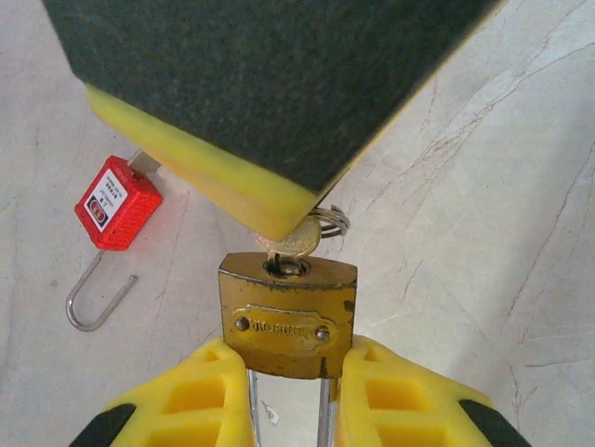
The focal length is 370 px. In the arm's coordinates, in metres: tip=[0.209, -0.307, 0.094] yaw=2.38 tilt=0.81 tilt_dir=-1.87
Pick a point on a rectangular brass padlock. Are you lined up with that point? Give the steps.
Rectangular brass padlock: pixel (288, 325)
Going straight down, the gripper lands at: (295, 363)
Error right in the image ~ 0.007 m
Error up in the image ~ 0.009 m
Image right, in the arm's axes = (cos(yaw), sin(yaw)) = (cos(2.38), sin(2.38)) = (-0.724, 0.690)
Image up, in the arm's axes = (-sin(yaw), cos(yaw)) = (-0.690, -0.724)
Move = error right * image right + error up * image up = 0.007 * (-0.724, 0.690) + 0.009 * (-0.690, -0.724) = (-0.011, -0.002) m
Target = tip + move = (0.209, -0.307) + (-0.011, -0.002) = (0.198, -0.309) m
Distance to move = sqrt((-0.011)**2 + (-0.002)**2) = 0.011 m
Lined up (within 0.02 m)? 0.011 < 0.02, so yes
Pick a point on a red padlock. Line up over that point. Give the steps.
Red padlock: pixel (121, 199)
Going straight down, the gripper lands at: (295, 363)
Error right in the image ~ -0.134 m
Error up in the image ~ 0.078 m
Image right, in the arm's axes = (cos(yaw), sin(yaw)) = (cos(2.38), sin(2.38)) = (-0.724, 0.690)
Image up, in the arm's axes = (-sin(yaw), cos(yaw)) = (-0.690, -0.724)
Move = error right * image right + error up * image up = -0.134 * (-0.724, 0.690) + 0.078 * (-0.690, -0.724) = (0.043, -0.149) m
Target = tip + move = (0.209, -0.307) + (0.043, -0.149) = (0.252, -0.456) m
Distance to move = sqrt(0.043**2 + (-0.149)**2) = 0.155 m
Lined up to begin with (within 0.02 m)? 0.155 >= 0.02, so no
